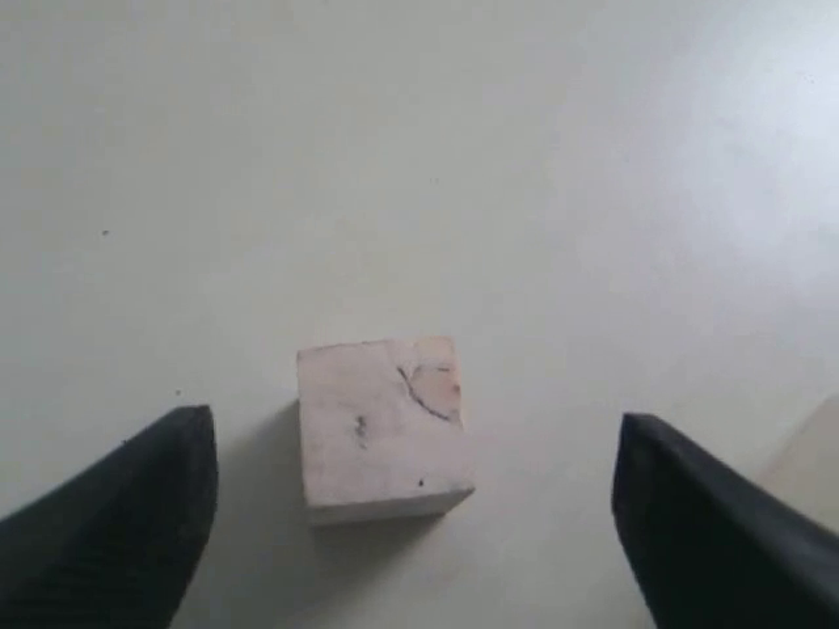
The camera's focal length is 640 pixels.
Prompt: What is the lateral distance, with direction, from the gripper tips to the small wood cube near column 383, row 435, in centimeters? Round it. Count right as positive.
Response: -1

